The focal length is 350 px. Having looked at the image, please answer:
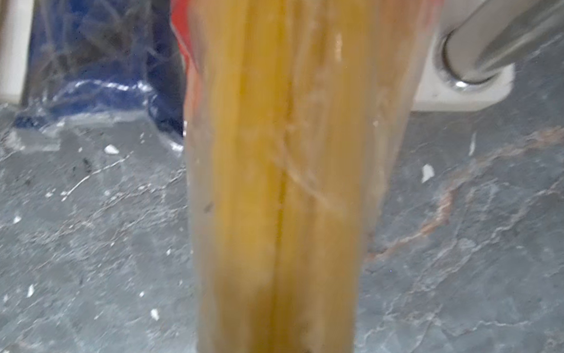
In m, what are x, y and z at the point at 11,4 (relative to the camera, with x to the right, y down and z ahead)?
(-0.138, -0.083, 0.175)

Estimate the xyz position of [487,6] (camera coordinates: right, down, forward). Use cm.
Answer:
(7.7, -6.0, 13.4)

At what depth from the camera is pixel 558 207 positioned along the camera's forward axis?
229mm

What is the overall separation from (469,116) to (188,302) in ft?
0.700

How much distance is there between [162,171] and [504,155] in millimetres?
222

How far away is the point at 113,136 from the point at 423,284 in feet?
0.726

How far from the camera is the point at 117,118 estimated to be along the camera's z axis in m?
0.146

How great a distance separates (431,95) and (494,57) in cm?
3.1

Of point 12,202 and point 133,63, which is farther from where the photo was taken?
point 12,202

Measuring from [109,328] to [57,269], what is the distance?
0.166 feet

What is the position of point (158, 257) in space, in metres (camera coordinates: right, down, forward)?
(-0.081, 0.049, 0.231)

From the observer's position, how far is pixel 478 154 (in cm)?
23.1

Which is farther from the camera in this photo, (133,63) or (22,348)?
(22,348)

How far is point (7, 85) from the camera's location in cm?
17.4

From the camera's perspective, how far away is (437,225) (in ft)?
0.752

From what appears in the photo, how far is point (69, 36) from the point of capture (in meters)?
0.132

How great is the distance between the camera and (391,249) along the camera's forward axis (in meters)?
0.229

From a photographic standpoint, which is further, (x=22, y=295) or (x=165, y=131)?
(x=22, y=295)

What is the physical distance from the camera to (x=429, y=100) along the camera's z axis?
168mm

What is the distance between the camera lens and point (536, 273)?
0.227 m

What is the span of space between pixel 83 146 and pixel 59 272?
79mm
